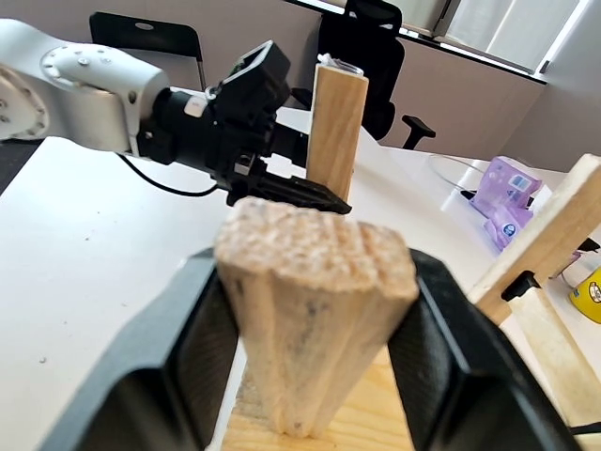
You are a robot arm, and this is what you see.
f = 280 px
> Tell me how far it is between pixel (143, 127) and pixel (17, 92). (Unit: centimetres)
Approximately 6.9 centimetres.
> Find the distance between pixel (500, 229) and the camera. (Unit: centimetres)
Roughly 53.4 centimetres.
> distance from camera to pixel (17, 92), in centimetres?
The depth is 16.7 centimetres.
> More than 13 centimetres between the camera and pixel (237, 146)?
yes
